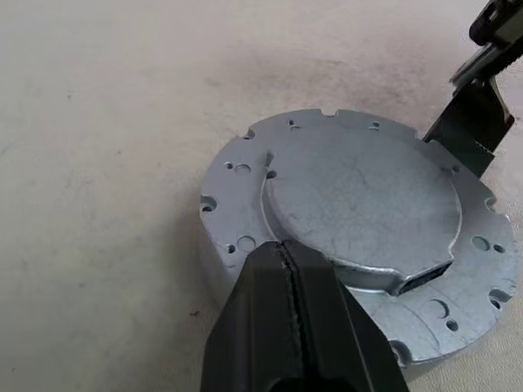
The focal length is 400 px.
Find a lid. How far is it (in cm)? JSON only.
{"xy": [365, 202], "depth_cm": 11.8}
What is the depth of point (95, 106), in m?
0.184
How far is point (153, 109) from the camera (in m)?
0.187
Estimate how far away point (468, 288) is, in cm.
10.7
